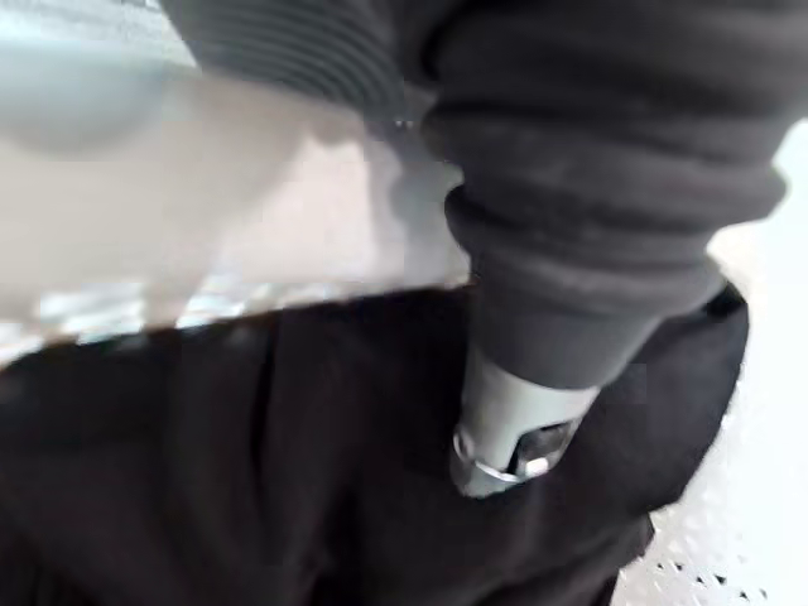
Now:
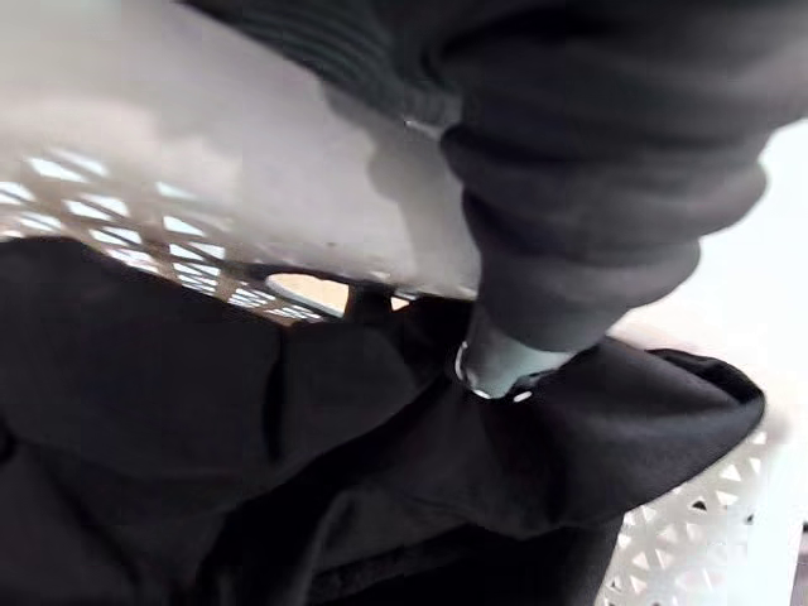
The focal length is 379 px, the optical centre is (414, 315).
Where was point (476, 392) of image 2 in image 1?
on the gripper
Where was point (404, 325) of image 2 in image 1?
moved
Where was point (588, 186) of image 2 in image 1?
on the gripper
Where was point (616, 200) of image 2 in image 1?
on the gripper
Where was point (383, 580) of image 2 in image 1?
out of view
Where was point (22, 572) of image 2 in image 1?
out of view
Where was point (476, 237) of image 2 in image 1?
on the gripper
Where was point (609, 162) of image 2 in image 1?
on the gripper
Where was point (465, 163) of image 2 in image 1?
on the gripper
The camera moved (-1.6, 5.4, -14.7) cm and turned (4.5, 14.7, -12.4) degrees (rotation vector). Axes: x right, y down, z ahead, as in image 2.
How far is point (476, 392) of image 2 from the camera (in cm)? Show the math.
Match in image 1: it moves with the camera, so can't triangulate
Depth by eye ≈ 10.5 cm
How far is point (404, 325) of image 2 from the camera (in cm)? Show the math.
Match in image 1: it moved, so can't triangulate
Depth by eye ≈ 10.2 cm
